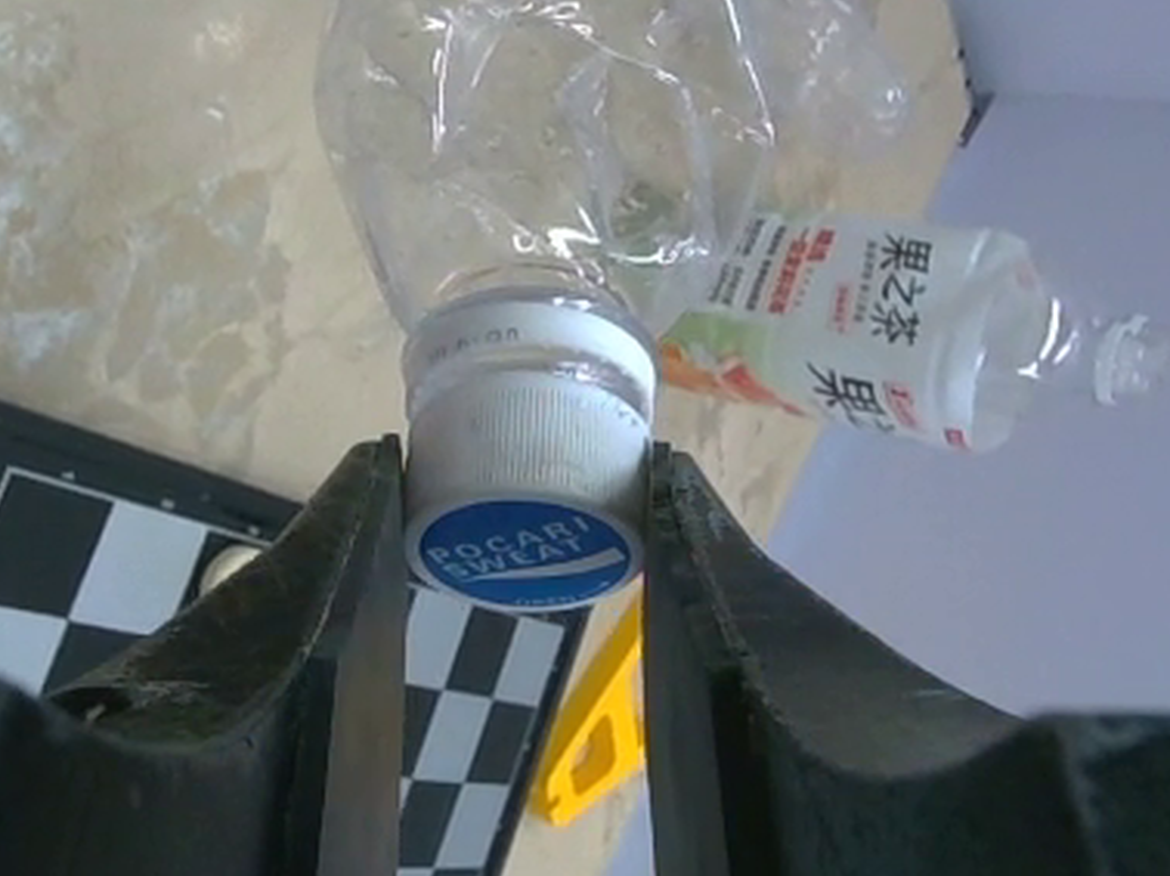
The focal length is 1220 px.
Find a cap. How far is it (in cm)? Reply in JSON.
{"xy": [530, 453], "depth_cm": 13.4}
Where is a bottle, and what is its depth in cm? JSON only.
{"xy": [880, 326], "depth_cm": 47.1}
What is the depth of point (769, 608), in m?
0.10
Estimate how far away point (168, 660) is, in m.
0.08
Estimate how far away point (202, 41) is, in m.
0.37
